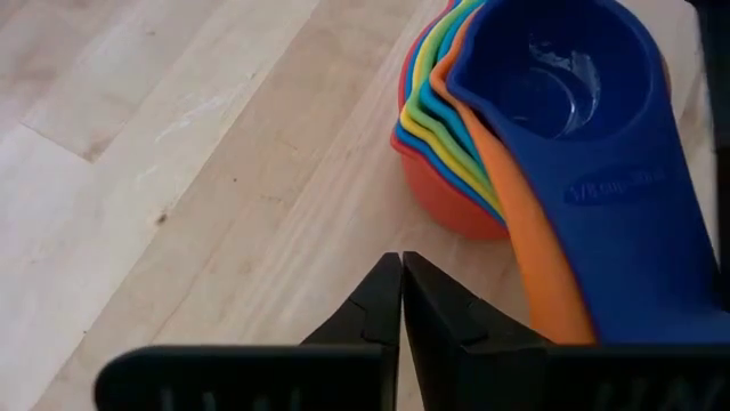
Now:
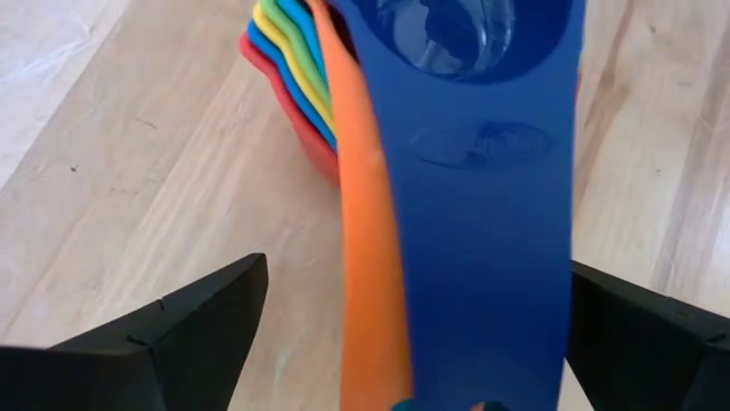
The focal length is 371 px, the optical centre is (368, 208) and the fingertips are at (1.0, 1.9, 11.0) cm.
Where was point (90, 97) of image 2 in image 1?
[250, 125]
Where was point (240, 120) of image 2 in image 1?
[362, 145]
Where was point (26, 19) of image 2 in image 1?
[209, 72]
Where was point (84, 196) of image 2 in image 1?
[242, 201]
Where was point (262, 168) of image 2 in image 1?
[379, 184]
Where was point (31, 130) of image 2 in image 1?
[207, 149]
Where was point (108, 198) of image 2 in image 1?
[259, 202]
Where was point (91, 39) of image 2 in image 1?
[253, 82]
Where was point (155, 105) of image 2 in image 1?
[297, 131]
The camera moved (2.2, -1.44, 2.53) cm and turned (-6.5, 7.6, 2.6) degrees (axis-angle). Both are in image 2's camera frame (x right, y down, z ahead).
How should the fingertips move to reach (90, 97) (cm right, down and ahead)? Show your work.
Match in image 1: (250, 125)
Lens distortion: small
Without the rotation = (250, 125) rotated by (6.5, -7.6, -2.6) degrees = (183, 81)
Shift in x = 183 - 90 = 93 px
Pixels from centre = 183 - 368 = -185 px
Depth = (focal length * move right - pixels from centre * move ahead) / shift = (371 * 2.2 - (-185) * 2.53) / 93 = (816.2 - (-468.05)) / 93 = 1284.25 / 93 = 13.8 cm
Right of the camera ≈ -10.5 cm
Down from the camera ≈ -4.2 cm
Offset = (right, down, depth) - fingertips = (-10.5, -4.2, 13.8) - (1.0, 1.9, 11.0) = (-11.5, -6.1, 2.8) cm
Is that point where the fingertips would close? no
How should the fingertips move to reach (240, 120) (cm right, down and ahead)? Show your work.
Match in image 1: (362, 145)
Lens distortion: small
Without the rotation = (362, 145) rotated by (6.5, -7.6, -2.6) degrees = (308, 101)
Shift in x = 308 - 240 = 68 px
Pixels from centre = 308 - 368 = -60 px
Depth = (focal length * move right - pixels from centre * move ahead) / shift = (371 * 2.2 - (-60) * 2.53) / 68 = (816.2 - (-151.8)) / 68 = 968 / 68 = 14.2 cm
Right of the camera = (x - centre x) * depth / focal length = (240 - 368) * 14.2 / 371 = -4.9 cm
Down from the camera = (y - centre y) * depth / focal length = (120 - 208) * 14.2 / 371 = -3.4 cm
Offset = (right, down, depth) - fingertips = (-4.9, -3.4, 14.2) - (1.0, 1.9, 11.0) = (-5.9, -5.3, 3.2) cm
Is that point where the fingertips would close? no
